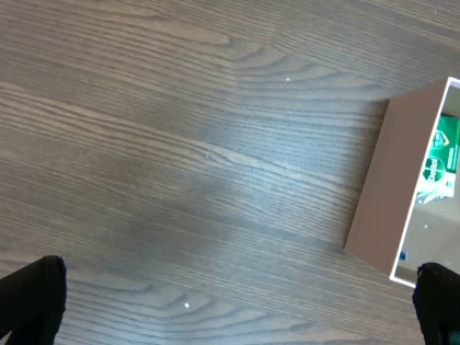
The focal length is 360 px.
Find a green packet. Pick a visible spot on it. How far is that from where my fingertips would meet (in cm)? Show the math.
Where the fingertips would meet: pixel (239, 274), depth ≈ 9.5 cm
Green packet: pixel (437, 176), depth ≈ 38.4 cm
Ahead = object depth - fingertip depth = 38.4 - 9.5 = 28.9 cm
Right of the fingertips ≈ 21.2 cm
Down from the fingertips ≈ -0.3 cm
Straight-line distance = √(ahead² + right² + down²) = √(28.9² + 21.2² + (-0.3)²) = 35.8 cm
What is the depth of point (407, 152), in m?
0.34
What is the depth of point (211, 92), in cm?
39.5
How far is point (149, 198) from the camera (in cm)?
38.2
